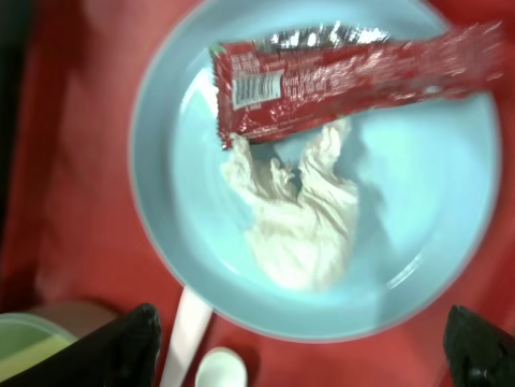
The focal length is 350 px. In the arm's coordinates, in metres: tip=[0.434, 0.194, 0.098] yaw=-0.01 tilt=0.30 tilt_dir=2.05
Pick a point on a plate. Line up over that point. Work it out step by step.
Plate: pixel (420, 156)
Spot straight below the gripper: (326, 233)
Gap right in the image: about 0.047 m
Gap up in the image: about 0.040 m
Image right, in the arm's axes = (cos(yaw), sin(yaw)) = (cos(-0.01), sin(-0.01)) = (1.000, -0.010)
Image up, in the arm's axes = (-sin(yaw), cos(yaw)) = (0.010, 1.000)
Move = gap right * image right + gap up * image up = 0.047 * (1.000, -0.010) + 0.040 * (0.010, 1.000) = (0.047, 0.040) m
Target = tip + move = (0.434, 0.194) + (0.047, 0.040) = (0.481, 0.234) m
Length of the move = sqrt(0.047^2 + 0.040^2) = 0.062 m
Lined up before the move (within 0.02 m)? 0.062 >= 0.02, so no
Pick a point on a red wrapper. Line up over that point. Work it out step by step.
Red wrapper: pixel (289, 90)
Spot straight below the gripper: (326, 233)
Gap right in the image: about -0.019 m
Gap up in the image: about 0.071 m
Image right, in the arm's axes = (cos(yaw), sin(yaw)) = (cos(-0.01), sin(-0.01)) = (1.000, -0.010)
Image up, in the arm's axes = (-sin(yaw), cos(yaw)) = (0.010, 1.000)
Move = gap right * image right + gap up * image up = -0.019 * (1.000, -0.010) + 0.071 * (0.010, 1.000) = (-0.018, 0.071) m
Target = tip + move = (0.434, 0.194) + (-0.018, 0.071) = (0.416, 0.265) m
Length of the move = sqrt((-0.018)^2 + 0.071^2) = 0.073 m
Lined up before the move (within 0.02 m)? 0.073 >= 0.02, so no
